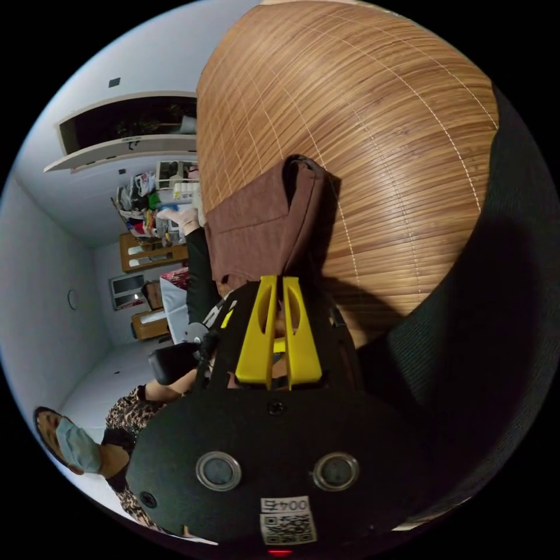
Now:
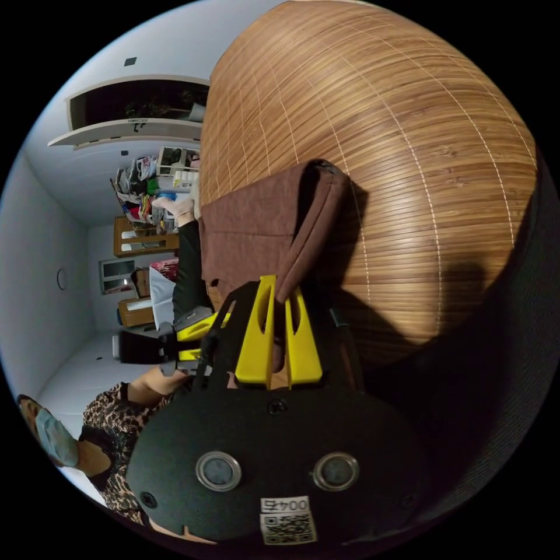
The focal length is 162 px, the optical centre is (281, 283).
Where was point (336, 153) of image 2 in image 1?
[314, 151]
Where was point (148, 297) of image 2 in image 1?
[161, 309]
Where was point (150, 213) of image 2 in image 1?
[154, 226]
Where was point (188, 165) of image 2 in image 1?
[186, 177]
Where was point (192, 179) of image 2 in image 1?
[192, 190]
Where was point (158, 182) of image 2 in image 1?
[159, 196]
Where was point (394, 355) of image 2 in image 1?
[386, 314]
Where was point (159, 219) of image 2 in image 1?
[164, 232]
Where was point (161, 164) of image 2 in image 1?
[159, 179]
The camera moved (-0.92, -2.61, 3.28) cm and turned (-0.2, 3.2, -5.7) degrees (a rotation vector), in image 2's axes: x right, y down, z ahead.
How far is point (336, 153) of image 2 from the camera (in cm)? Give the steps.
In image 1: (314, 151)
Lens distortion: too large to triangulate
Depth ≈ 13.2 cm
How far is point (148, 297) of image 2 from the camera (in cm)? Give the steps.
In image 1: (161, 309)
Lens distortion: too large to triangulate
Depth ≈ 338.9 cm
